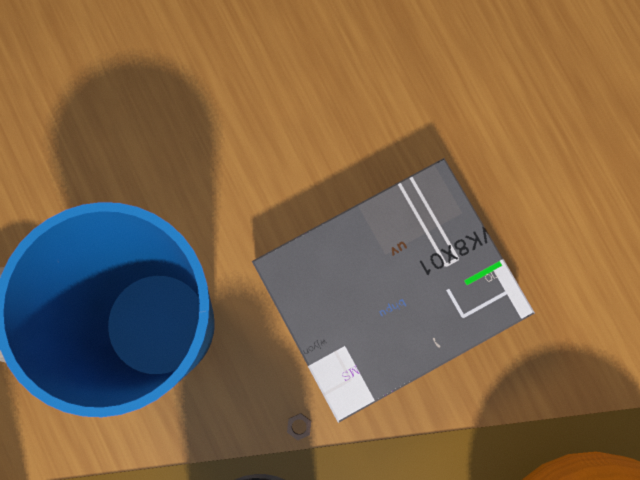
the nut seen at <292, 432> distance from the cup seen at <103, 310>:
9.4 centimetres.
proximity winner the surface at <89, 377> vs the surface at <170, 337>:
The surface at <89, 377>.
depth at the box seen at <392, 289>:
34.1 centimetres.
